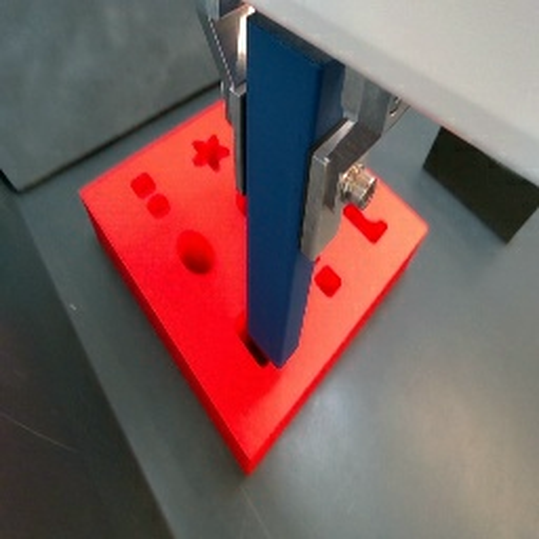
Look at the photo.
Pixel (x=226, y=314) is 5 cm above the table.
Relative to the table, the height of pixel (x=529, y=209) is 4 cm.
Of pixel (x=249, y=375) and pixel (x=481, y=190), pixel (x=481, y=190) is lower.
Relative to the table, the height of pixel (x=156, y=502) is 0 cm.
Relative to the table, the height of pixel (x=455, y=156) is 3 cm.
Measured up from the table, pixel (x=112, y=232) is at 5 cm.
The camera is 27 cm above the table.
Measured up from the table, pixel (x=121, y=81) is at 4 cm.
